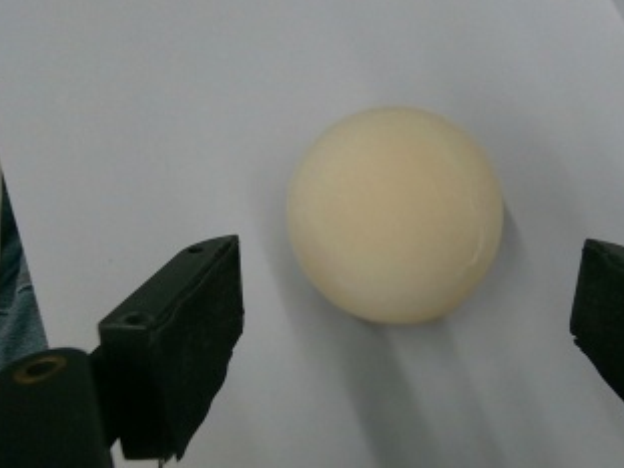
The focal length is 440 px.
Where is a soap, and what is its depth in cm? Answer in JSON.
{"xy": [396, 213], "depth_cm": 12.9}
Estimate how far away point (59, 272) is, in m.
0.155
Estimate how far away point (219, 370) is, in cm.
8.2
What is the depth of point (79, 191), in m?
0.161
